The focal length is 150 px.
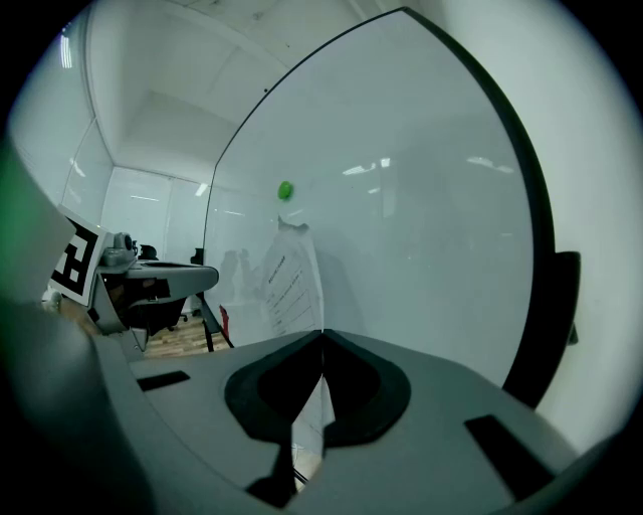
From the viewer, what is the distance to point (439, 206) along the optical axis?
97 mm

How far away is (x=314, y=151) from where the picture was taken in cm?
19.1

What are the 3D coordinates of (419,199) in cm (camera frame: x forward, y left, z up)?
(10.7, -7.9, 4.6)

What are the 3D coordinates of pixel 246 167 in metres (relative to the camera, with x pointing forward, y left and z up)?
(0.373, 0.219, 0.253)

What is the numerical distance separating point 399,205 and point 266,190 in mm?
249

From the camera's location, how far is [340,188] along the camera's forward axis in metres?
0.160

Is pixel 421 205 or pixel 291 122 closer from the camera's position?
pixel 421 205

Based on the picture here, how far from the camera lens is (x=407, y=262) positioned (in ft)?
0.368

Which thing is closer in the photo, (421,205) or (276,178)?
(421,205)

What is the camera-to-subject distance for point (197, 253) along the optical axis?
7.046 ft

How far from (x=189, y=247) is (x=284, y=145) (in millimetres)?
2996

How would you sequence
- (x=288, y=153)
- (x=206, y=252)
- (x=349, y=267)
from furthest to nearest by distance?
(x=206, y=252), (x=288, y=153), (x=349, y=267)

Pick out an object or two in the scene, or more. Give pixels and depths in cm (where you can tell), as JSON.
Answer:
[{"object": "magnet", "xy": [285, 189], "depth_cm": 21.6}, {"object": "sheet", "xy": [285, 282]}]

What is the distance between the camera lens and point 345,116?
0.159 m

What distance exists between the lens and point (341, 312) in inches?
5.79

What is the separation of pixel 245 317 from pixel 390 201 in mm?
370

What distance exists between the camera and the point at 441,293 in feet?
0.307

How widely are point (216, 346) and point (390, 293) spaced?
239.7 centimetres
